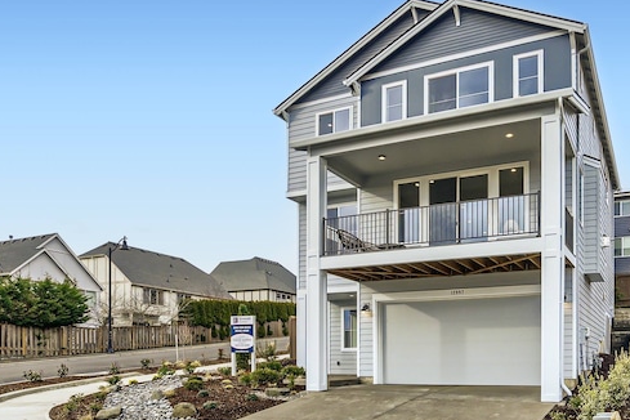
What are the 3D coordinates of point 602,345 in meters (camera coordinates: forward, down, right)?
(19.38, 4.32, 9.15)

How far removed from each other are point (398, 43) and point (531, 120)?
16.1 feet

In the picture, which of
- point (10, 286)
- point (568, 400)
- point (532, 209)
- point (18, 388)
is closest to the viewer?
point (568, 400)

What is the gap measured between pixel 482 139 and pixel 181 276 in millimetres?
47301

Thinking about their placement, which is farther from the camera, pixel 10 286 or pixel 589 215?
pixel 10 286

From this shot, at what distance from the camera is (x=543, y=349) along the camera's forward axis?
1150cm

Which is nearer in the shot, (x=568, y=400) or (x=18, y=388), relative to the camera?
(x=568, y=400)

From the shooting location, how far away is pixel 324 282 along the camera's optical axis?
14.3 m

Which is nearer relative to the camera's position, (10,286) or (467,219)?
(467,219)

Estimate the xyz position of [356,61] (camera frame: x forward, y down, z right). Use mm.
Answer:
(18449, -4381, 1222)

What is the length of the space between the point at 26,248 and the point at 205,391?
33.6 meters

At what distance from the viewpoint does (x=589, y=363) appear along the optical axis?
15859 mm

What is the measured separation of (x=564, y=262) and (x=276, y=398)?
22.4ft

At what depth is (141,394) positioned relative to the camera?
47.2 ft

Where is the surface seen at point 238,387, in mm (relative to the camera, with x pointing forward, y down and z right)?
(14602, 4180, -1790)

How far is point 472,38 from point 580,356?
8168mm

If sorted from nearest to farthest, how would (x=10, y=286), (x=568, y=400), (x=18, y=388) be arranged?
(x=568, y=400)
(x=18, y=388)
(x=10, y=286)

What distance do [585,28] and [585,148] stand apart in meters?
3.46

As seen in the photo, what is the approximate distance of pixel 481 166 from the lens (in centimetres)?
1508

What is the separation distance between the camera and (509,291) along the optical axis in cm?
1432

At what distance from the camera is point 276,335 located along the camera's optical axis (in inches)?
2131

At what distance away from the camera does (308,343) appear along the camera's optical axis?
13969 millimetres

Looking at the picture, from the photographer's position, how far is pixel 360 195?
1673 cm
